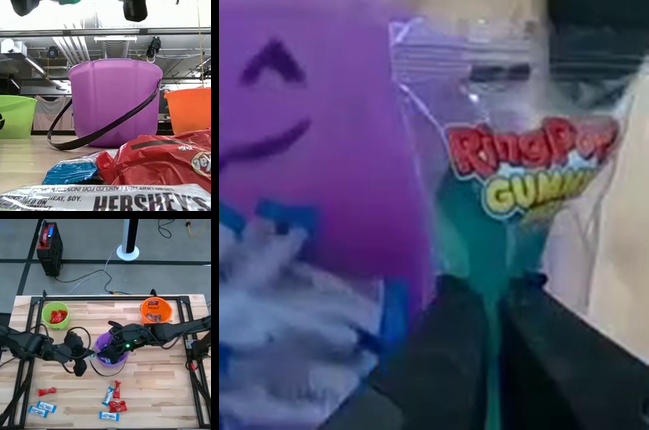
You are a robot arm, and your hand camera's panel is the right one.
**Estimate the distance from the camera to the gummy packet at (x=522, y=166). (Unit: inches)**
4 inches

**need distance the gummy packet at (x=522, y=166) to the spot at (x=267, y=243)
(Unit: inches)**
11 inches

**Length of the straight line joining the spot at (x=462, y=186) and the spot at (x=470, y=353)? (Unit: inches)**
1 inch

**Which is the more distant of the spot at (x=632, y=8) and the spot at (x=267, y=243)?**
the spot at (x=267, y=243)

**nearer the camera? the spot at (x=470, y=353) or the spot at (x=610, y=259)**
the spot at (x=470, y=353)

